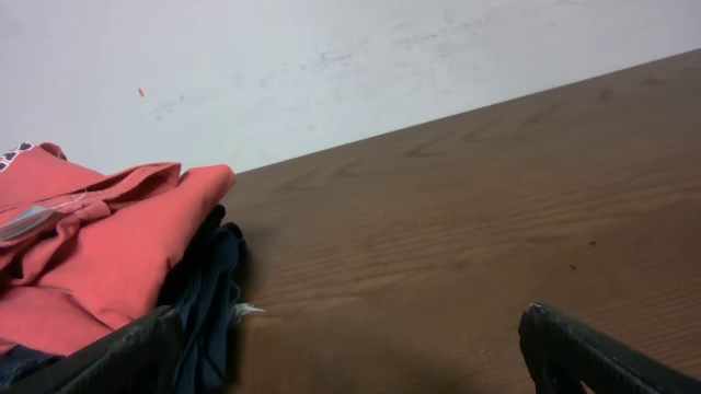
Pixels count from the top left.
How long is a straight line from the fingertips to the coral cloth at (x=85, y=264)? 21.4 cm.
